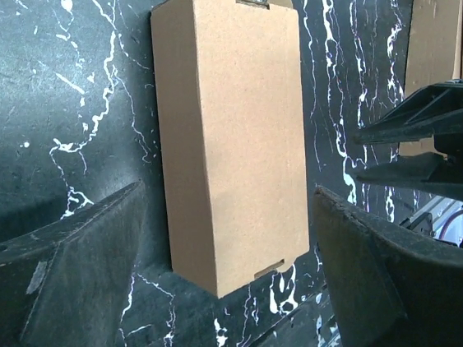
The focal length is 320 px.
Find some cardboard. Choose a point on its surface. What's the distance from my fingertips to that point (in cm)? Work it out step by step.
Where the fingertips would meet: pixel (226, 192), depth ≈ 14.9 cm
Cardboard: pixel (226, 48), depth ≈ 18.9 cm
Ahead = object depth - fingertip depth = 18.9 - 14.9 = 4.0 cm
Right of the fingertips ≈ -0.1 cm
Down from the fingertips ≈ -7.9 cm
Straight-line distance = √(ahead² + right² + down²) = √(4.0² + (-0.1)² + (-7.9)²) = 8.9 cm
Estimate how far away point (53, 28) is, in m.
0.176
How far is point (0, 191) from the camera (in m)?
0.164
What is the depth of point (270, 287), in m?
0.301
